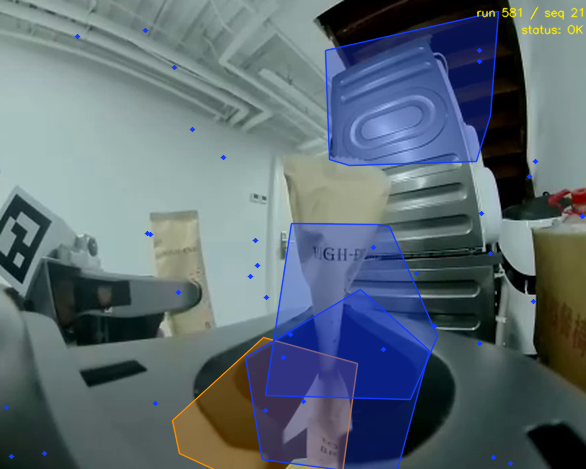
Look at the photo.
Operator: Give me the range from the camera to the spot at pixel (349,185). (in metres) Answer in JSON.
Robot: {"value_m": 0.077}
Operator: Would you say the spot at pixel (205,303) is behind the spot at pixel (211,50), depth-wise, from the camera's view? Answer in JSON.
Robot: {"value": false}
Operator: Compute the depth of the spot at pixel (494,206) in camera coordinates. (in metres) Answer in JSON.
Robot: {"value_m": 0.388}
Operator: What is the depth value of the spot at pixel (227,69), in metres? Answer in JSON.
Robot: {"value_m": 1.416}
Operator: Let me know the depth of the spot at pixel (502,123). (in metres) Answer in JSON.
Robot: {"value_m": 0.914}
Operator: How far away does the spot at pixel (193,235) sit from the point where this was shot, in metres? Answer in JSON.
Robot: {"value_m": 0.203}
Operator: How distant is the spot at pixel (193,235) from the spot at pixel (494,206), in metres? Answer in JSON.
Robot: {"value_m": 0.674}
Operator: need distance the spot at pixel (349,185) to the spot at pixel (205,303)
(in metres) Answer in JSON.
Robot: {"value_m": 0.190}
